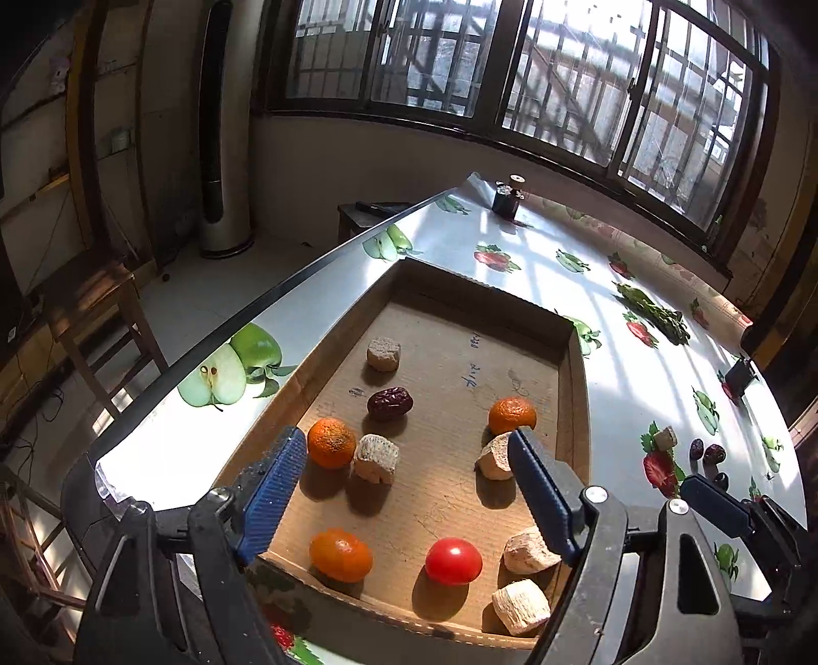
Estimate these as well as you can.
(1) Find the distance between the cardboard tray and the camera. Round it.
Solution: It's about 12 in away.
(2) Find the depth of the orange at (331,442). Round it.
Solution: 7 in.
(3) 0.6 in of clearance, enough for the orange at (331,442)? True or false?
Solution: false
